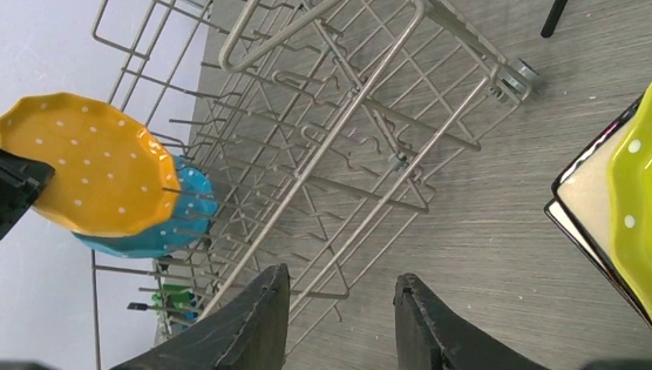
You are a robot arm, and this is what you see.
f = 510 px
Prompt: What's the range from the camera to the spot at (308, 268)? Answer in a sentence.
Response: I'd say 515 mm.

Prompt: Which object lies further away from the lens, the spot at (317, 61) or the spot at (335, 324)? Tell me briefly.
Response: Looks like the spot at (317, 61).

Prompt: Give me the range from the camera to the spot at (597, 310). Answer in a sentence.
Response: I'd say 314 mm.

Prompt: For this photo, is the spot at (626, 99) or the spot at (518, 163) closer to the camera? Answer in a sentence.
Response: The closer one is the spot at (626, 99).

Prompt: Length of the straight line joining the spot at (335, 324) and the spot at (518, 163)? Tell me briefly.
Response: About 239 mm.

